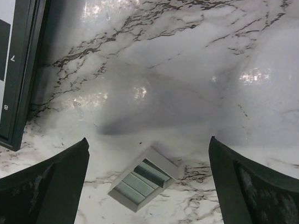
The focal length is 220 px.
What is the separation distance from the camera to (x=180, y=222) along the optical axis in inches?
7.75

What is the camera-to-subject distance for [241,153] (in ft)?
0.502

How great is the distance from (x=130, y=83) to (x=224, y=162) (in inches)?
2.97

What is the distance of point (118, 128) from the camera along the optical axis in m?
0.159

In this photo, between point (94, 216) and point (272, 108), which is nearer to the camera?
point (272, 108)

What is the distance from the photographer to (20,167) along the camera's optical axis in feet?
0.640

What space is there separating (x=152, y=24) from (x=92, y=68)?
1.87 inches

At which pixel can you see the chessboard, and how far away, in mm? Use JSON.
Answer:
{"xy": [1, 55], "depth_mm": 123}

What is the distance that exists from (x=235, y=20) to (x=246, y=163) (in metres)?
0.075

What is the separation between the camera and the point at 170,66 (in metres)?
0.133

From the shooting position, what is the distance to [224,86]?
0.133 metres

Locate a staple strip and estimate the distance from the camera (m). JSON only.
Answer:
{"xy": [145, 177], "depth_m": 0.173}

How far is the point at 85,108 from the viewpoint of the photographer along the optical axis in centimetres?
15.6

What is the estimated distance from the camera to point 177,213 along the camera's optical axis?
7.56 inches

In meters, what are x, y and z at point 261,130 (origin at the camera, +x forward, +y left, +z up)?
(0.143, -0.076, -0.013)

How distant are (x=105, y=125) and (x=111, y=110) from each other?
0.045 feet

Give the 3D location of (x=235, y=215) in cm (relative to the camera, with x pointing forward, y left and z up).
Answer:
(9.9, -4.0, -4.9)

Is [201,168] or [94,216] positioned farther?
[94,216]

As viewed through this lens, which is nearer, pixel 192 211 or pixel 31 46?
pixel 31 46
